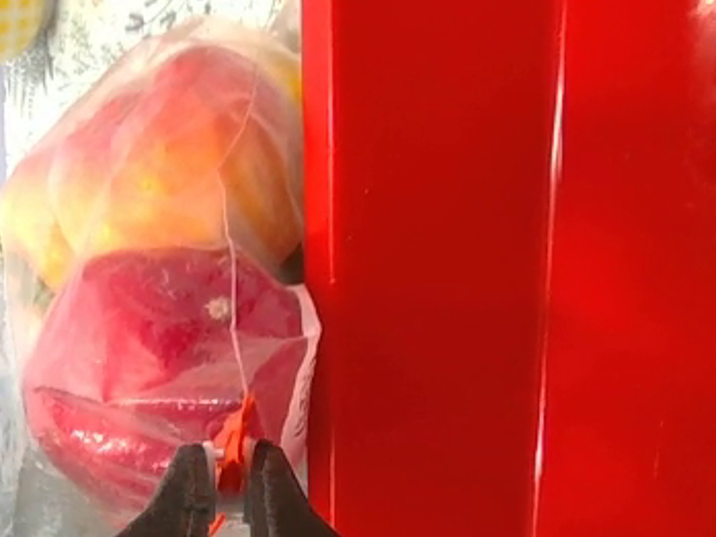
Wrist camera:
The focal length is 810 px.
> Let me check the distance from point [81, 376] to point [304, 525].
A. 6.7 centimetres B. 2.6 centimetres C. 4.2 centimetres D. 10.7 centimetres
D. 10.7 centimetres
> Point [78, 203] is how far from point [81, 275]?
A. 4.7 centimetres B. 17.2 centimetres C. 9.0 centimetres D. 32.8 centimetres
A. 4.7 centimetres
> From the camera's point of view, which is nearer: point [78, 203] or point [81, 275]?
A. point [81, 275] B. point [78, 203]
A. point [81, 275]
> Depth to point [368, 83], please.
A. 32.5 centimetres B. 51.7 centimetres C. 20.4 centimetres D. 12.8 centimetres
C. 20.4 centimetres
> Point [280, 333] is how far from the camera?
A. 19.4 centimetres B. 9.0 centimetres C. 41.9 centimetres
A. 19.4 centimetres
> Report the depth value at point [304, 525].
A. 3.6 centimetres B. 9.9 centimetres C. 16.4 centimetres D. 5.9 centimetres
B. 9.9 centimetres
